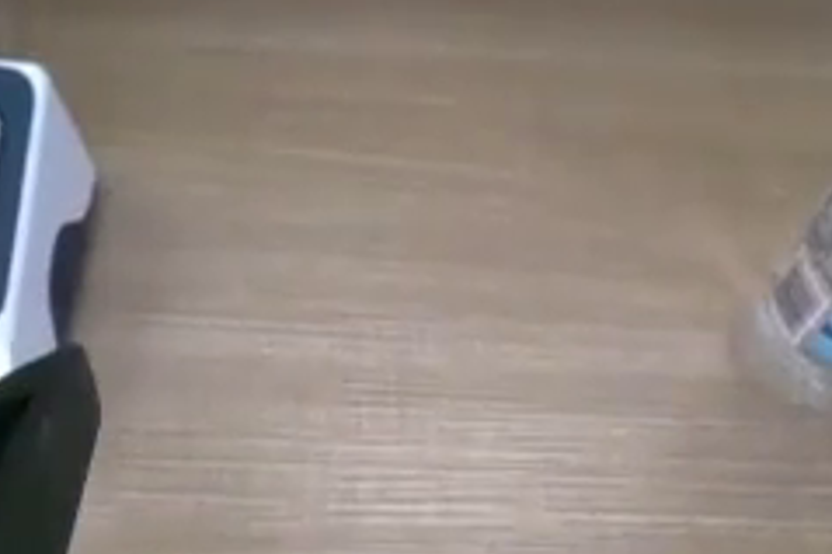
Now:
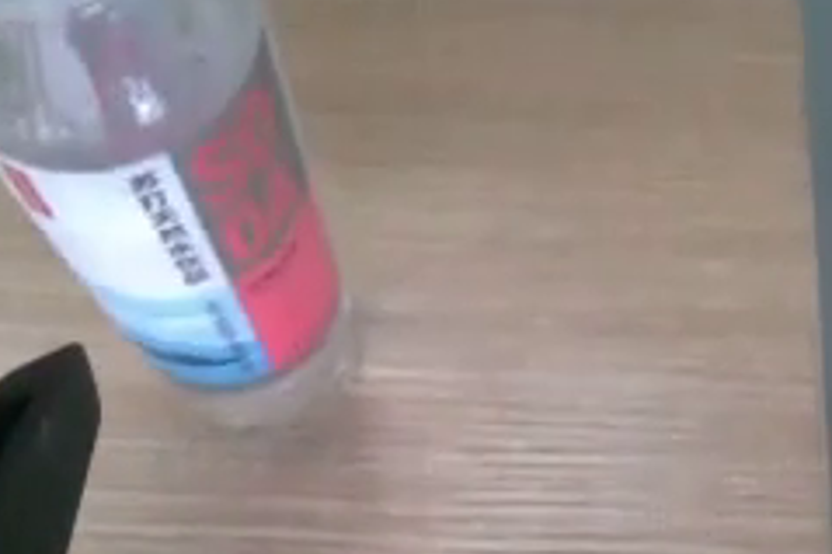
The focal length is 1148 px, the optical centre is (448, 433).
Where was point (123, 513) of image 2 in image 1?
[718, 475]
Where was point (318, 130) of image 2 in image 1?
[810, 181]
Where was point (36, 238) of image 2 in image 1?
[605, 260]
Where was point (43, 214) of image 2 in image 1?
out of view
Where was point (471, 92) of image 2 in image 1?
out of view
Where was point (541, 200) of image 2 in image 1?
out of view
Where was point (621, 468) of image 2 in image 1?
out of view
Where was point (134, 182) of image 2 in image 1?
out of view
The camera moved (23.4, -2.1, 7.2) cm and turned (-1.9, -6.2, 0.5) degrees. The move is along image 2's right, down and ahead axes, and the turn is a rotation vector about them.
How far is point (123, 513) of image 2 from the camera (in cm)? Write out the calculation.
Match in image 1: (718, 475)
Lens distortion: small
Corrected for the turn = (718, 475) rotated by (1.9, 6.2, -0.5) degrees = (853, 435)
Disparity in x = 853 − 123 = 730 px
Pixels from centre = 853 − 448 = 405 px
Depth = (focal length × move right − pixels from centre × move ahead) ÷ disparity = (1148 × 23.4 − 405 × 7.2) ÷ 730 = (26863.2 − 2916) ÷ 730 = 23947.2 ÷ 730 = 32.8 cm
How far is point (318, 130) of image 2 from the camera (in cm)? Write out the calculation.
Match in image 1: (810, 181)
Lens distortion: small
Corrected for the turn = (810, 181) rotated by (1.9, 6.2, -0.5) degrees = (953, 125)
Disparity in x = 953 − 318 = 635 px
Pixels from centre = 953 − 448 = 505 px
Depth = (focal length × move right − pixels from centre × move ahead) ÷ disparity = (1148 × 23.4 − 505 × 7.2) ÷ 635 = (26863.2 − 3636) ÷ 635 = 23227.2 ÷ 635 = 36.6 cm
